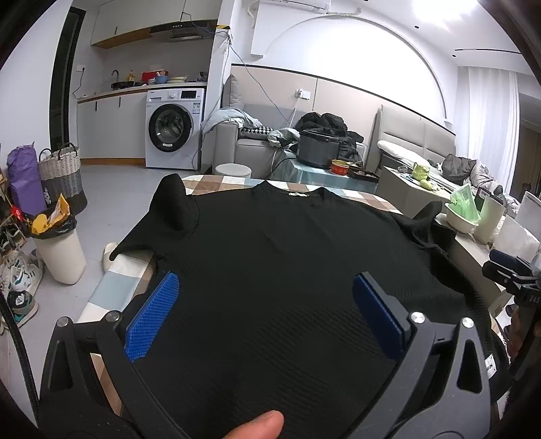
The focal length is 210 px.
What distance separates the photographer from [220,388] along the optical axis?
0.498 feet

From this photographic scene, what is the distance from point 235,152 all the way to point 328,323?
191.6cm

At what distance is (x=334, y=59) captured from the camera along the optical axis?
2.316m

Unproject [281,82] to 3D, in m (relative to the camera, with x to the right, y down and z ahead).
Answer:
(0.238, -1.794, 2.471)

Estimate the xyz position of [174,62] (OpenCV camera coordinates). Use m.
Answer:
(-1.291, -2.159, 2.219)

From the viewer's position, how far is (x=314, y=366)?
0.596ft

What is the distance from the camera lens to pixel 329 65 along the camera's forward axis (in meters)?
2.357

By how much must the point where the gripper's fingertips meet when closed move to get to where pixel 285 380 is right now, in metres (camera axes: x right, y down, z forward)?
(0.022, 0.141, 0.034)

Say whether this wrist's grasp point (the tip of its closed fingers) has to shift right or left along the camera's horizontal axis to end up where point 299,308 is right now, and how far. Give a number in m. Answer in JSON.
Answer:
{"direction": "right", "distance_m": 0.048}

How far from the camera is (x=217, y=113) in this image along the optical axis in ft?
5.899

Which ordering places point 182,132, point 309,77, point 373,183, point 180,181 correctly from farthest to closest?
point 309,77, point 182,132, point 373,183, point 180,181

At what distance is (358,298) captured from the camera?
0.103 meters

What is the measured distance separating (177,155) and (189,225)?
2.063 meters

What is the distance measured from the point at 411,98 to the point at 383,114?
78.1 centimetres

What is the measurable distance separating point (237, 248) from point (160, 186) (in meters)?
0.265

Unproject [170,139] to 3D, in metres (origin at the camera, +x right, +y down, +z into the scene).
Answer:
(-1.055, -0.812, 2.072)

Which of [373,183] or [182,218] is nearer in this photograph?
[182,218]

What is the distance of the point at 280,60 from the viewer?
2.329 metres

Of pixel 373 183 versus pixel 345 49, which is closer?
pixel 373 183

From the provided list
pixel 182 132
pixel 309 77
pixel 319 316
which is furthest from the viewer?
pixel 309 77

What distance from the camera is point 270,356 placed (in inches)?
7.58

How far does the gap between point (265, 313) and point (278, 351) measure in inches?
2.23

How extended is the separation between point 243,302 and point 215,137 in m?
1.900

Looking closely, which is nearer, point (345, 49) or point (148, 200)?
point (148, 200)

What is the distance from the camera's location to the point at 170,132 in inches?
81.51

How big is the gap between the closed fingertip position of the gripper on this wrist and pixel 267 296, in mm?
167

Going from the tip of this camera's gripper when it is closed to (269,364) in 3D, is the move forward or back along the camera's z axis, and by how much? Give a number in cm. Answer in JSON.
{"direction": "forward", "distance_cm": 5.1}
